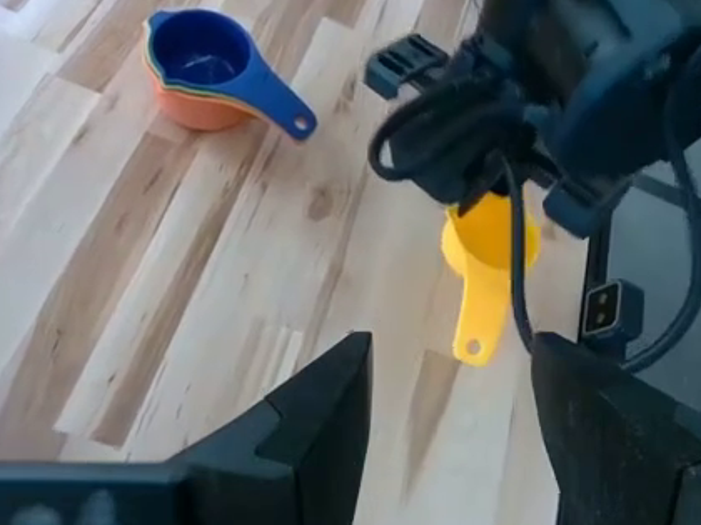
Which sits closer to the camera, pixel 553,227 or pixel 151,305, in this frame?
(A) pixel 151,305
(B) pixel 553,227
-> (A)
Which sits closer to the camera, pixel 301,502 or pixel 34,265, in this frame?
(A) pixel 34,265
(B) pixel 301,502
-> (B)
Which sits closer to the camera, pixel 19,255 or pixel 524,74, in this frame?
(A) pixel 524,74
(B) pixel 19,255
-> (A)
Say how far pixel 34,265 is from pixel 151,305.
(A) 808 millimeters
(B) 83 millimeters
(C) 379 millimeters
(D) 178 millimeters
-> (B)
